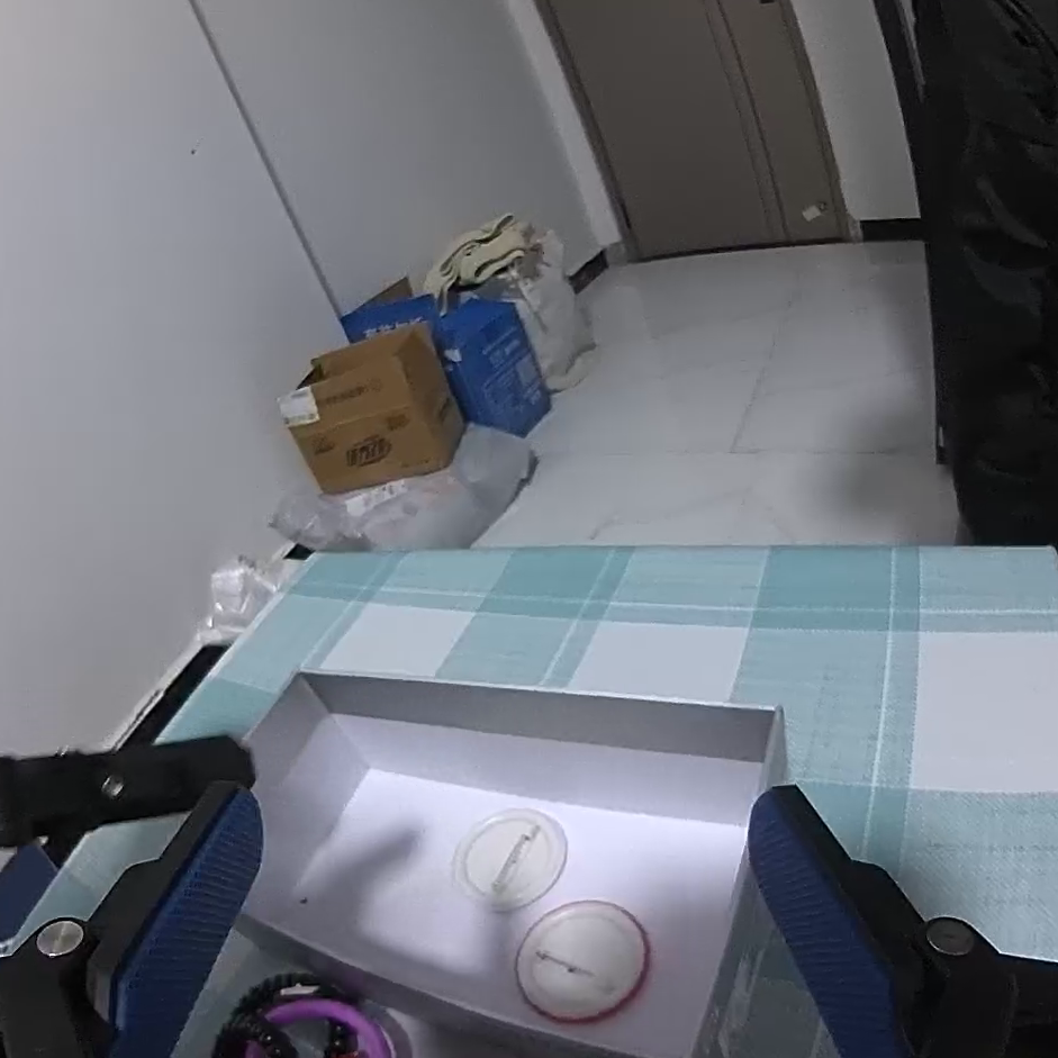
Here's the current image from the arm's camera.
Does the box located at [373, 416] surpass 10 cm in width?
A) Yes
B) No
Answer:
A
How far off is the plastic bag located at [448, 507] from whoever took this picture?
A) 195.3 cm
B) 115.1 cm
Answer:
B
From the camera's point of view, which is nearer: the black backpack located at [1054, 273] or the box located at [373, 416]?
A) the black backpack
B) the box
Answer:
A
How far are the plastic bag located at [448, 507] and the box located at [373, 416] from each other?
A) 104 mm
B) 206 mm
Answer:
B
